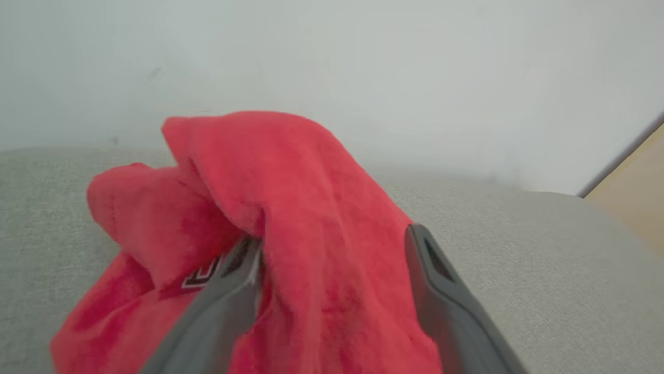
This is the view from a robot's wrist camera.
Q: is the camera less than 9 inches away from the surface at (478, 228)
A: No.
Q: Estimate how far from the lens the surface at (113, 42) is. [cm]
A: Estimated at 32 centimetres.
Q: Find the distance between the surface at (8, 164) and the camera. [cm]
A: 23 centimetres from the camera.
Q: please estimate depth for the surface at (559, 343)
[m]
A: I'd estimate 0.23 metres.
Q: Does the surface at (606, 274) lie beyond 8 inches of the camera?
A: Yes.
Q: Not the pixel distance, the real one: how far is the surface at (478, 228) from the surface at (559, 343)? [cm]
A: Close to 12 centimetres.
